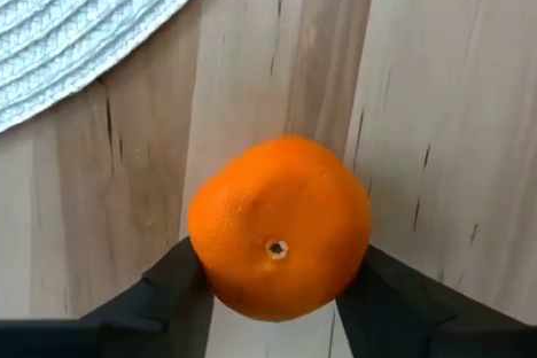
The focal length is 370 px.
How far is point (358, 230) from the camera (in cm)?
8.1
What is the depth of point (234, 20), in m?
0.097
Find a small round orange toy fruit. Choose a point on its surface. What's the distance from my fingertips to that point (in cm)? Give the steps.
Where the fingertips would meet: pixel (280, 249), depth ≈ 11.0 cm
Small round orange toy fruit: pixel (278, 227), depth ≈ 7.9 cm
Forward = object depth - fingertip depth = 7.9 - 11.0 = -3.1 cm
Right of the fingertips ≈ -0.3 cm
Down from the fingertips ≈ -1.0 cm
Straight-line distance = √(forward² + right² + down²) = √((-3.1)² + (-0.3)² + (-1.0)²) = 3.3 cm
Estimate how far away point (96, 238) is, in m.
0.108
